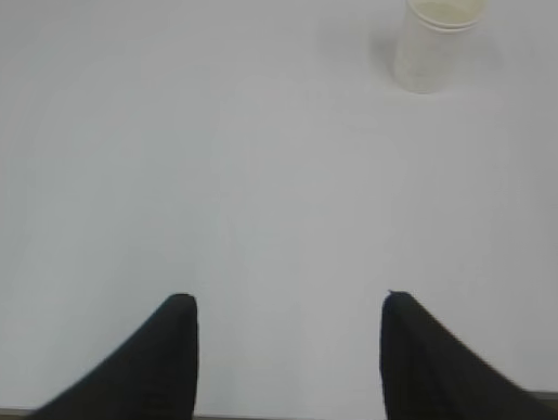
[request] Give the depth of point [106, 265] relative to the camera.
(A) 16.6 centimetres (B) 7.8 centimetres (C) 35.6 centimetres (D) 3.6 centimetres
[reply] (C) 35.6 centimetres
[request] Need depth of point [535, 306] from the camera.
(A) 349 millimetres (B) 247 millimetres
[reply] (A) 349 millimetres
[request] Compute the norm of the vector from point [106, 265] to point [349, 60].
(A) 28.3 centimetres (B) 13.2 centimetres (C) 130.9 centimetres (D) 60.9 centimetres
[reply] (A) 28.3 centimetres
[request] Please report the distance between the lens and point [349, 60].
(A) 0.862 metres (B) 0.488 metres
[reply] (B) 0.488 metres
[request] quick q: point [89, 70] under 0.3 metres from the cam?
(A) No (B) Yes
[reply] (A) No
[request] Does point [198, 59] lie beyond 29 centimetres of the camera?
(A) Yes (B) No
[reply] (A) Yes
